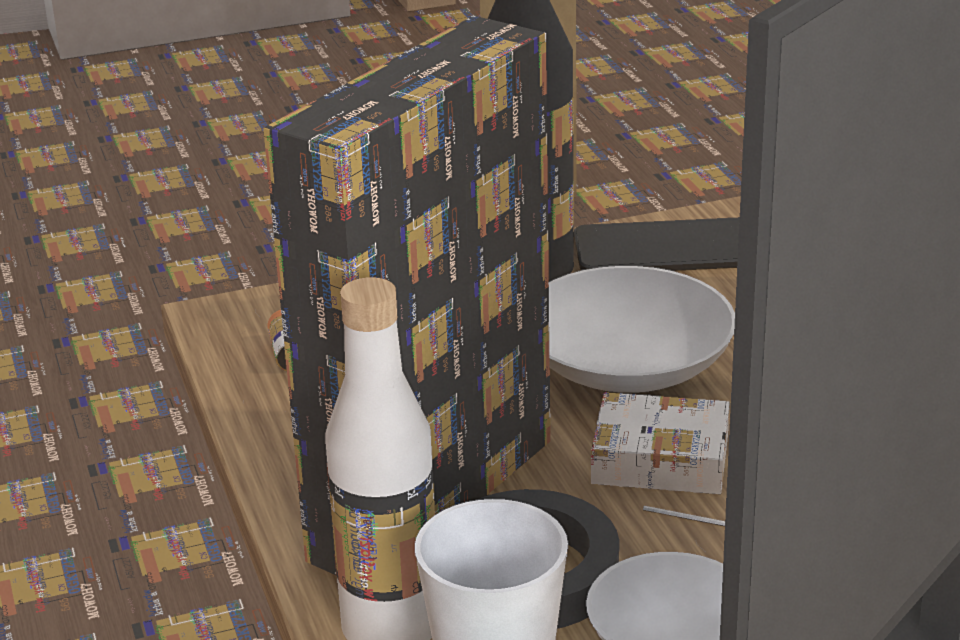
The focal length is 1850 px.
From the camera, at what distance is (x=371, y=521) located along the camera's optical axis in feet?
3.440

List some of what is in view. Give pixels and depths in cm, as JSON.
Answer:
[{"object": "phone", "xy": [660, 244], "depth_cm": 151.2}]

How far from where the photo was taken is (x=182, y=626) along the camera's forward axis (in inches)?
85.01

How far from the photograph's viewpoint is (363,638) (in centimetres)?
109.7

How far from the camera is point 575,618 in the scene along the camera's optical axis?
3.659ft

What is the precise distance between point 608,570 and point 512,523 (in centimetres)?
10.2

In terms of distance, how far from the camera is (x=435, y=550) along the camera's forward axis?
102.9 cm

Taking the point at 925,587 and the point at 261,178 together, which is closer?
the point at 925,587

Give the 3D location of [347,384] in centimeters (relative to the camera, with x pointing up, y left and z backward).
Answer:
(-3.6, 7.4, -102.8)

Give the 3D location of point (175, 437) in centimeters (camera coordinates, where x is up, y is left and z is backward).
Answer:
(-15.9, 41.1, -250.0)

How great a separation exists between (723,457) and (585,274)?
0.243 metres

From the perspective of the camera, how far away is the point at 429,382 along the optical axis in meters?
1.134

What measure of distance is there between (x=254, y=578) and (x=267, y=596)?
1068 millimetres

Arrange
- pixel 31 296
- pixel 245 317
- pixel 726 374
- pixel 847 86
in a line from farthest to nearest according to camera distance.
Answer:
pixel 31 296, pixel 245 317, pixel 726 374, pixel 847 86

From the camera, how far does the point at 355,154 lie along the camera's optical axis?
1007 mm

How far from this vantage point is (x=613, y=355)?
137.3 centimetres

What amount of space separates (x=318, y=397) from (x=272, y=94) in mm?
2457

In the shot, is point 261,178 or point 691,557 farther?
point 261,178
